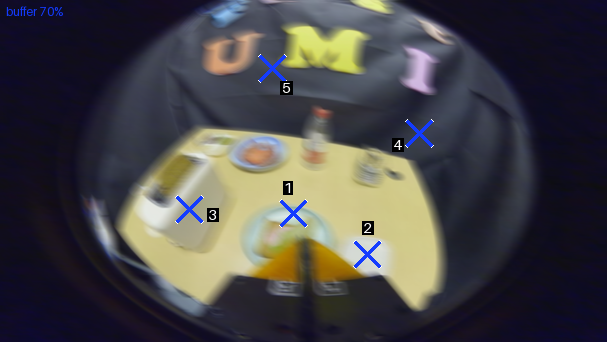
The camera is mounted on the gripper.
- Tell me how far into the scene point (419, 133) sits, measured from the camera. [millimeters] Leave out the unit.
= 662
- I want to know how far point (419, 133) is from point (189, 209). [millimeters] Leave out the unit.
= 1026
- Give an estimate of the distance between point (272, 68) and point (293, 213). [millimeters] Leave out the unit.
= 711
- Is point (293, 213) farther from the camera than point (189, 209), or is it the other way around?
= point (293, 213)
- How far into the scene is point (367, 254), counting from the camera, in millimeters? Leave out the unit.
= 304
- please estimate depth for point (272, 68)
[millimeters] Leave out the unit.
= 534
